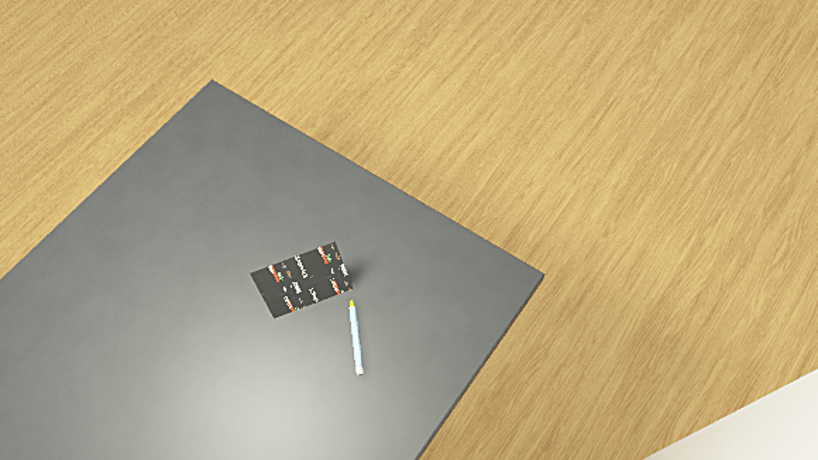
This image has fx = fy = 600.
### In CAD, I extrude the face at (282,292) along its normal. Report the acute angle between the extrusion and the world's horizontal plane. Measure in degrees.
19°.

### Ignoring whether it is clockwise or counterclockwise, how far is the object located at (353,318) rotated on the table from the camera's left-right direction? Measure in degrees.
81°.

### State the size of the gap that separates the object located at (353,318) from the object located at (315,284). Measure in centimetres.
1.7 centimetres.

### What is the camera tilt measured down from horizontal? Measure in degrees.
61°.

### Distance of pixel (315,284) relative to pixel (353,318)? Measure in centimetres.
7.9 centimetres.

